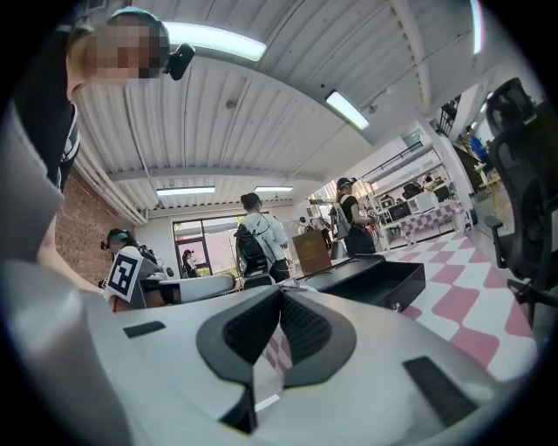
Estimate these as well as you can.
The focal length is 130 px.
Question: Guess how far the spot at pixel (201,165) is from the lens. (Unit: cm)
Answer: Somewhere near 235.4 cm.

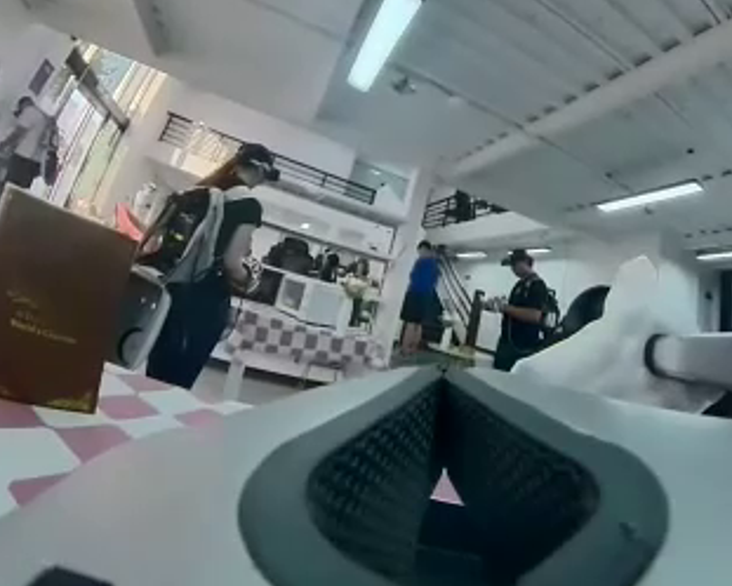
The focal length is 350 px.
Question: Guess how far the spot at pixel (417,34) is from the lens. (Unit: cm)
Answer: Somewhere near 213.1 cm.

